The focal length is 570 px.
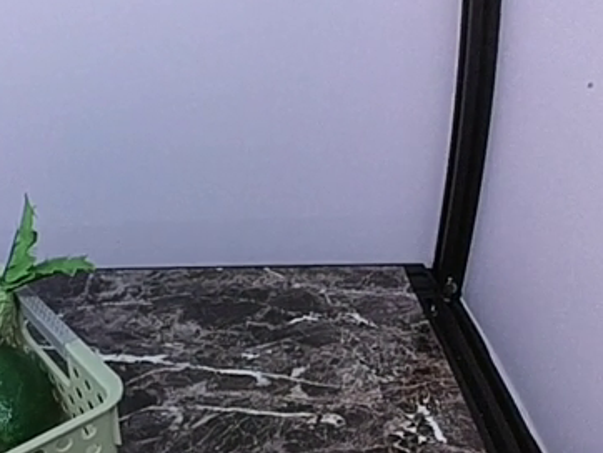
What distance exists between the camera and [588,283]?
0.381 m

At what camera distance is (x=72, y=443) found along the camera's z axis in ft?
0.840

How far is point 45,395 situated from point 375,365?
24.8 centimetres

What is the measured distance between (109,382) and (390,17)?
1.372 feet

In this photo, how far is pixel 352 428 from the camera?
375 millimetres

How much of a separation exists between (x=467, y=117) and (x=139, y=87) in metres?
0.318

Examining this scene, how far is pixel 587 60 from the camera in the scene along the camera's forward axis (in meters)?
0.374

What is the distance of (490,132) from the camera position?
546 millimetres

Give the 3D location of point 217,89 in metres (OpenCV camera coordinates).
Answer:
(-0.078, -0.132, 0.533)

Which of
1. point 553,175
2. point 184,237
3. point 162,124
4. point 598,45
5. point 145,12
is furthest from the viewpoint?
point 184,237

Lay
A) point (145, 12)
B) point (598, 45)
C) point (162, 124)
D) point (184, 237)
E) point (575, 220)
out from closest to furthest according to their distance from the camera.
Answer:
point (598, 45) < point (575, 220) < point (145, 12) < point (162, 124) < point (184, 237)

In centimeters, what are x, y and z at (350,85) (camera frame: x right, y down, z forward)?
(5.0, -13.6, 54.7)

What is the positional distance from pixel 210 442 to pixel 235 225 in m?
0.276

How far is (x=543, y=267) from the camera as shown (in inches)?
17.69

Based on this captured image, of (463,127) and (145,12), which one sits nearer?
(145,12)

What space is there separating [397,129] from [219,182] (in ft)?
0.617

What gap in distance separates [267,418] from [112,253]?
0.293 metres

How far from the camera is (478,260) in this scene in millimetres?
581

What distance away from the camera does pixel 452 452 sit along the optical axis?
1.171ft

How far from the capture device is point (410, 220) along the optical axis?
0.611 m

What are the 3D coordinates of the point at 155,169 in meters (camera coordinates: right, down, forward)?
(-0.144, -0.059, 0.556)

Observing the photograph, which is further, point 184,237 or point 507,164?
point 184,237
